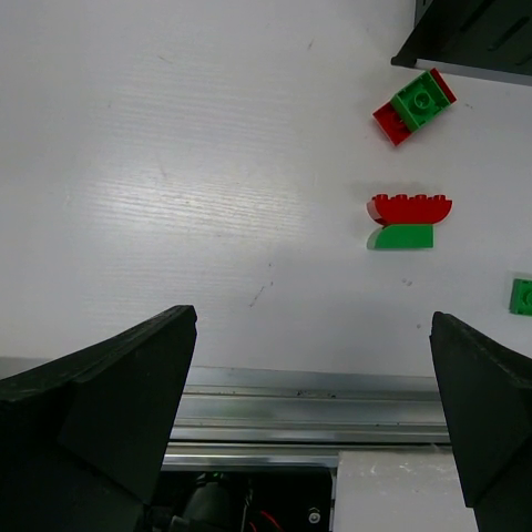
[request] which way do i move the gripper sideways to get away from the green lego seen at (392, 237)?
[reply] left
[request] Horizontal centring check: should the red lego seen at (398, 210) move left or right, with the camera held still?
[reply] left
